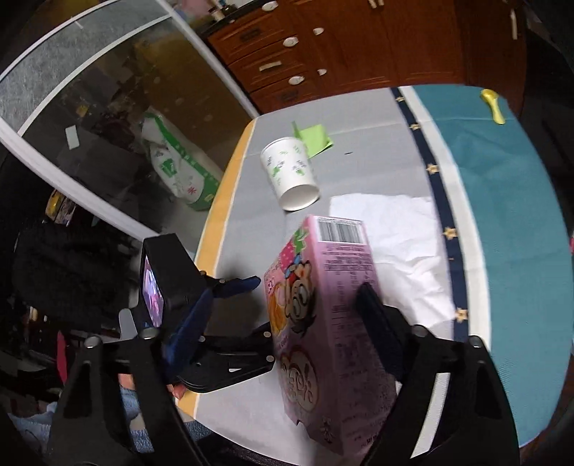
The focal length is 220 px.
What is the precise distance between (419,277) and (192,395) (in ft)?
1.12

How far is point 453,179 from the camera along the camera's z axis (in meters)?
0.21

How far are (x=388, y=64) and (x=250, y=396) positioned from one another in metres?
1.31

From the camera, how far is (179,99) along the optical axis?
41.70 inches

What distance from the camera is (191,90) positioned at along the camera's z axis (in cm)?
100.5

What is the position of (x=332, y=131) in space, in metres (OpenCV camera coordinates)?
(0.082, -0.170, 0.343)

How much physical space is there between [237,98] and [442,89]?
108.3 cm

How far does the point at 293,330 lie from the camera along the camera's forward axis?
0.467 ft

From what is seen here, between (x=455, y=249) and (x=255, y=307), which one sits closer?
(x=455, y=249)

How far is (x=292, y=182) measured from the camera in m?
0.26

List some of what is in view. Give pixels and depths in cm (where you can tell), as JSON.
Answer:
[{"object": "yellow spoon", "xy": [494, 106]}, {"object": "cup", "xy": [290, 172], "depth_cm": 26.3}, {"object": "pink snack box", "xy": [323, 315], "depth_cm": 10.9}, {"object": "green paper scrap", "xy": [316, 138], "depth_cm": 34.7}]

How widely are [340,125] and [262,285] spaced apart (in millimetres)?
289

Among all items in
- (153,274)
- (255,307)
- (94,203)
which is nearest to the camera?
(153,274)

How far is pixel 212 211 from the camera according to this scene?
1.285 feet

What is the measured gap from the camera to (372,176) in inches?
10.68

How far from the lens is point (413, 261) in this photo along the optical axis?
20.3 cm

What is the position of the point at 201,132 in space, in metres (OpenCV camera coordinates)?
(-0.559, -0.663, 1.311)

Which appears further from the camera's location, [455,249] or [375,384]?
[455,249]
